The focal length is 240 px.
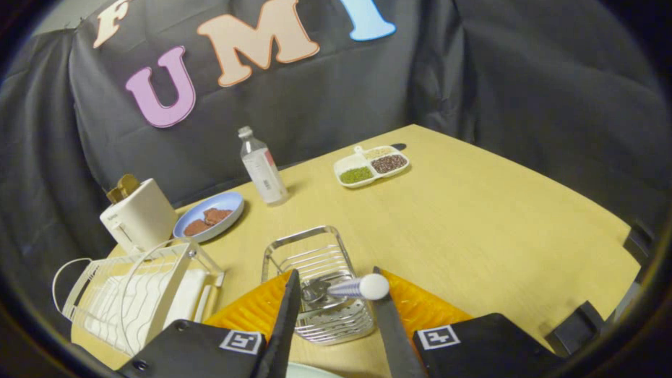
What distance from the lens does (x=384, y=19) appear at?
0.626m

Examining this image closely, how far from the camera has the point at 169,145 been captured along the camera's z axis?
0.739m

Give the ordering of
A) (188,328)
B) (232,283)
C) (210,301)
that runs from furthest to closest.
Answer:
(232,283)
(210,301)
(188,328)

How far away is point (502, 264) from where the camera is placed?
0.668ft

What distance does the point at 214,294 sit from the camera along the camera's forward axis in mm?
289

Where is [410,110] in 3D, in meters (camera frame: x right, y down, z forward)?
(0.269, -0.322, 0.776)

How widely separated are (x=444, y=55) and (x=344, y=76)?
408 millimetres

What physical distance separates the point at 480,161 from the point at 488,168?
38 mm

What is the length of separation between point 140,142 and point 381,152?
930 mm

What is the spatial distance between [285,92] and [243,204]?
1.530ft

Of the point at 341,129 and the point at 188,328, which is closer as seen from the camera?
the point at 188,328

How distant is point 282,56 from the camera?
2.196 ft

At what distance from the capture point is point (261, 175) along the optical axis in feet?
1.565

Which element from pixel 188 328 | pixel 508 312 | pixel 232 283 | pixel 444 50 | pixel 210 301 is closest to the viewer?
pixel 188 328

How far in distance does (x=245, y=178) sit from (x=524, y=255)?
868mm

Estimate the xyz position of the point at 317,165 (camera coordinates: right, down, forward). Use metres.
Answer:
(-0.050, -0.072, 0.640)

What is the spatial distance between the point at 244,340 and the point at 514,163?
489mm

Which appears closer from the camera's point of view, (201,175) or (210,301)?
(210,301)

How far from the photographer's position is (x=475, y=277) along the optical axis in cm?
20.7

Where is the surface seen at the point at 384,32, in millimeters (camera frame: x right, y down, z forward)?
(172, -636, 651)

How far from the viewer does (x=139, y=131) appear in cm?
68.3

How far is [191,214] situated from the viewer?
568mm
